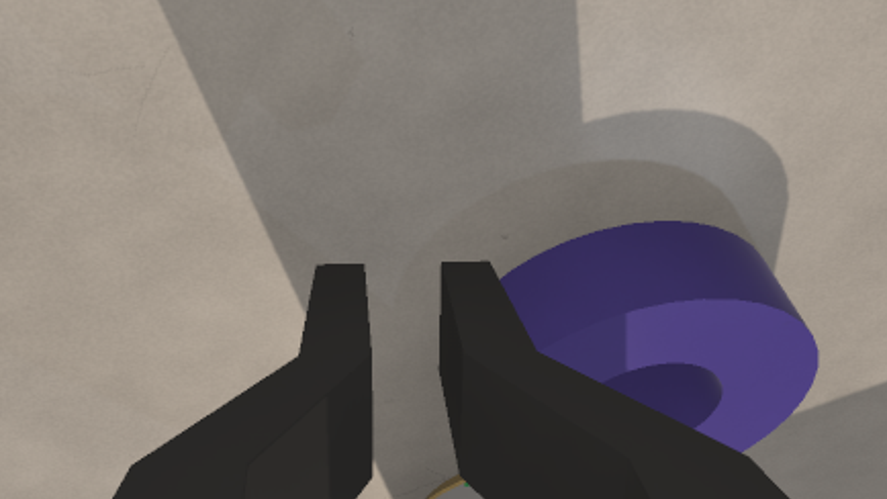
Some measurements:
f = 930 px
Quick check: fingertips to the roll of tape at [673, 318], along the approach axis, how far, in cm?
2 centimetres.
gripper to the roll of tape at [673, 318]: go left or go right?
Right.
move needed by the fingertips to reach the spot at pixel [162, 395], gripper frame
[cm]
Left 5 centimetres, then down 4 centimetres, then forward 4 centimetres.
Is the spot at pixel [187, 254] right of the gripper or left of it?
Left.
Tell me how much farther the gripper must advance to line up with the spot at pixel [187, 254]. [cm]
2 centimetres.
